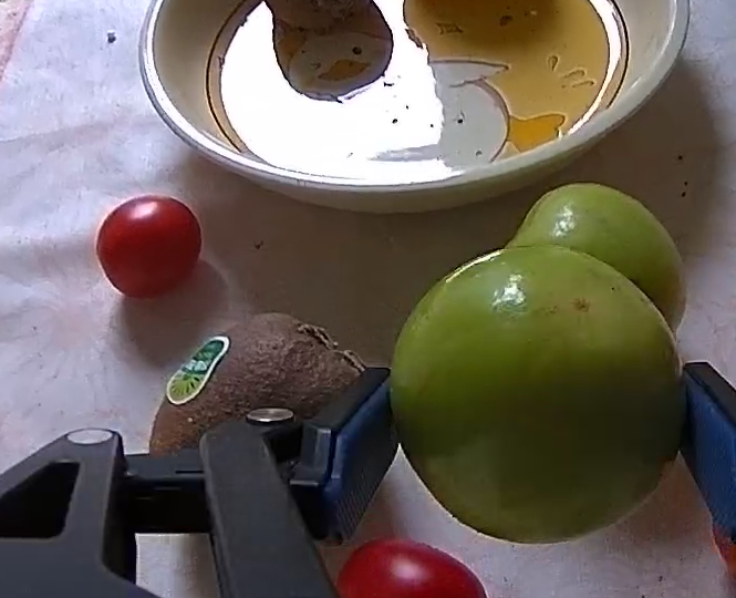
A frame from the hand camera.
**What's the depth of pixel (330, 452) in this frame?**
approx. 11.4cm

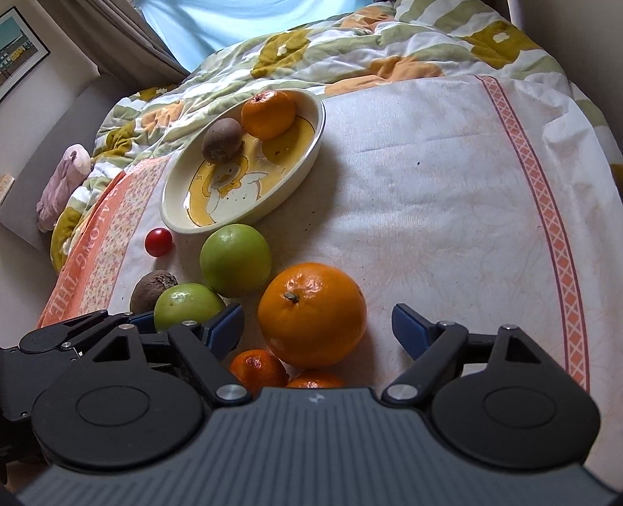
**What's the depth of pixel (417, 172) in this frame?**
approx. 21.8cm

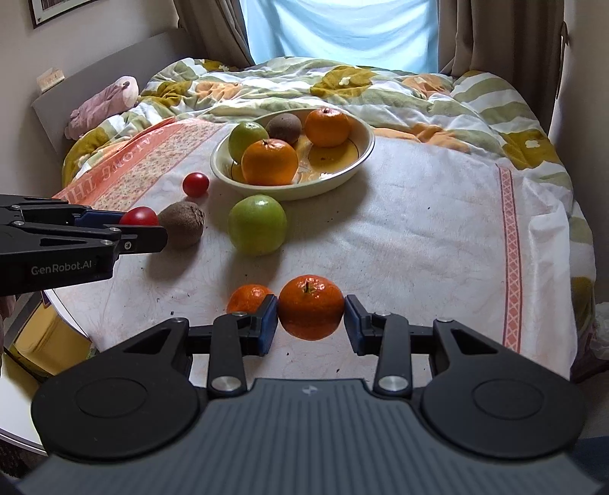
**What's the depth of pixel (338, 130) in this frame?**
approx. 33.9cm

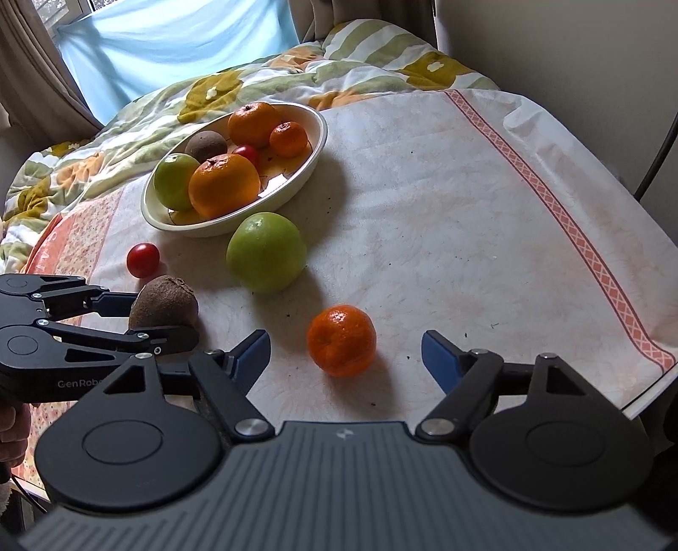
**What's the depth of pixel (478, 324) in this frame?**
approx. 18.1cm

